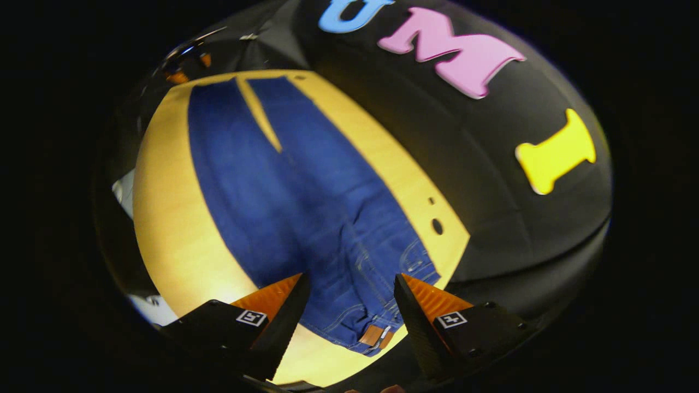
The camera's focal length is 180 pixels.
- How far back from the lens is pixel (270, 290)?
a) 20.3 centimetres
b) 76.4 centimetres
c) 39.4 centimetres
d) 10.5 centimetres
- d
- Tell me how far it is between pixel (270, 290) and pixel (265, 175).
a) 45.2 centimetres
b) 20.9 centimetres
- b
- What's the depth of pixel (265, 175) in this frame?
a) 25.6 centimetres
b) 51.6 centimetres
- a
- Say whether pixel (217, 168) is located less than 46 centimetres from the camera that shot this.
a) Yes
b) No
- a
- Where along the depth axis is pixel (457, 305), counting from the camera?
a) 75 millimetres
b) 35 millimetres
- a
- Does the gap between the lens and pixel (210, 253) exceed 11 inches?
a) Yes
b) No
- b
